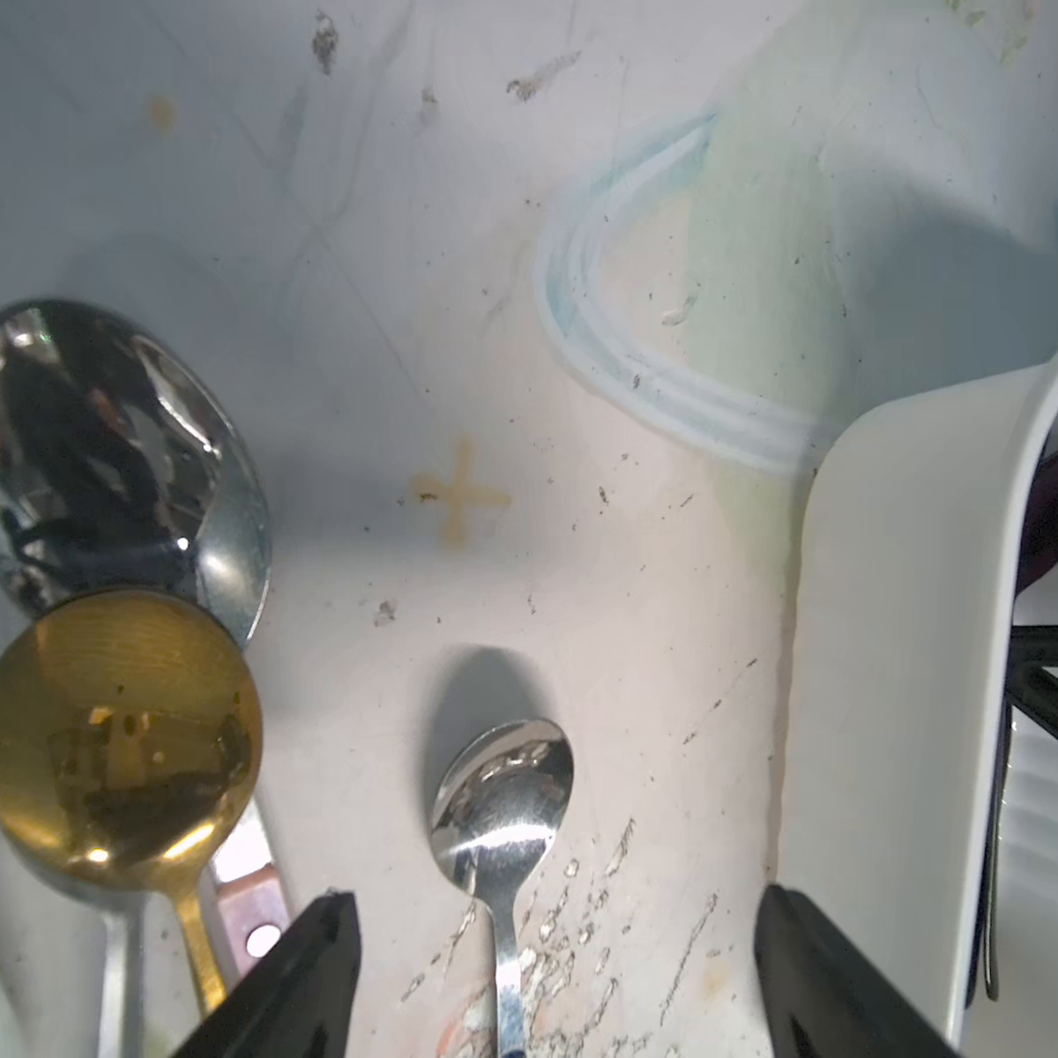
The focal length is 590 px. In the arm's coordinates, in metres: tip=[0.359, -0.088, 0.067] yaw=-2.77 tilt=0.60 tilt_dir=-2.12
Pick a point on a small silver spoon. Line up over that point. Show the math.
Small silver spoon: pixel (503, 807)
Spot straight below the gripper: (483, 790)
Offset right in the picture ≈ 0.004 m
Offset up in the picture ≈ -0.005 m
Picture right, in the arm's axes = (cos(yaw), sin(yaw)) = (cos(-2.77), sin(-2.77)) = (-0.932, -0.363)
Picture up, in the arm's axes = (-sin(yaw), cos(yaw)) = (0.363, -0.932)
Move = offset right × picture right + offset up × picture up = 0.004 × (-0.932, -0.363) + (-0.005) × (0.363, -0.932) = (-0.006, 0.003) m
New position = tip + move = (0.359, -0.088) + (-0.006, 0.003) = (0.353, -0.085) m
Distance to move = √((-0.006)² + 0.003²) = 0.007 m
Lined up already (within 0.02 m)? 0.007 < 0.02, so yes
